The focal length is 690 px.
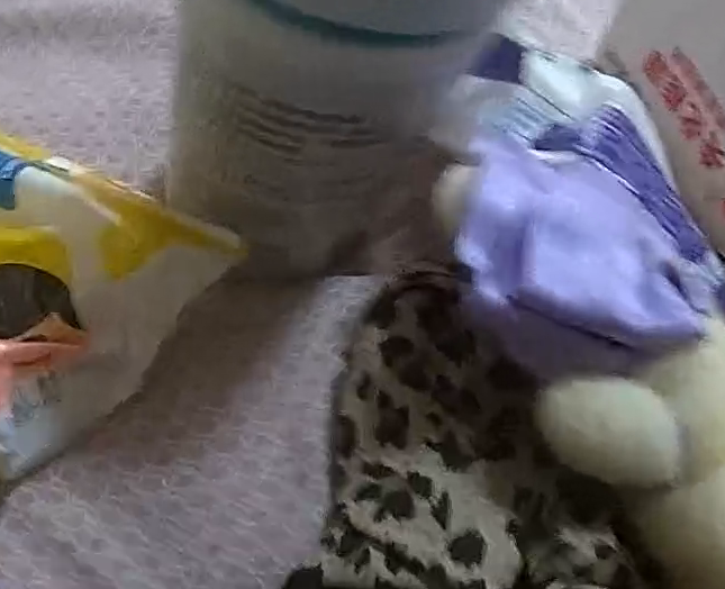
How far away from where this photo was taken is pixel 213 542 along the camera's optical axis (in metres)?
0.113

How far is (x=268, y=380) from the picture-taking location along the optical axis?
0.430 feet

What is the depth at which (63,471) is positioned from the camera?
0.113 m

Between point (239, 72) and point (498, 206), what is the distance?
0.045m

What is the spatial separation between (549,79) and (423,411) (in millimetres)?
89

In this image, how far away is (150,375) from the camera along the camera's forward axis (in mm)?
126

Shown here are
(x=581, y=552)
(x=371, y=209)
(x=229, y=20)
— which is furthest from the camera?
(x=371, y=209)

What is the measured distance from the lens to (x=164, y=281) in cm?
12.1

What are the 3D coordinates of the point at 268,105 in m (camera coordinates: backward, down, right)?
(-0.096, -0.027, -0.014)

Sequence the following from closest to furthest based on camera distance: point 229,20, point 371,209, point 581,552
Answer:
point 229,20 → point 581,552 → point 371,209

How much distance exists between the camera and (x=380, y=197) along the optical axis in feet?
0.420

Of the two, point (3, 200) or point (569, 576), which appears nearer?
point (569, 576)

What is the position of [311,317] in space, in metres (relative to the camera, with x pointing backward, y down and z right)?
(-0.140, 0.005, -0.010)

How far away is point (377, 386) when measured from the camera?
0.121 metres

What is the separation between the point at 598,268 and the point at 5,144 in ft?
0.387

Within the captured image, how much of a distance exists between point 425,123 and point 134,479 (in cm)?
7.8

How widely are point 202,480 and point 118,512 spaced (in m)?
0.016

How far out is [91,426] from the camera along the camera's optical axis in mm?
118

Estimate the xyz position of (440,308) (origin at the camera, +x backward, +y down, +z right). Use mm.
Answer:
(-124, 2, 14)

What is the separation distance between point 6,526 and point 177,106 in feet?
0.255

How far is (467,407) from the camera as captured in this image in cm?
11.5

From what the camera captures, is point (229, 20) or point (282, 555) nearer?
point (229, 20)
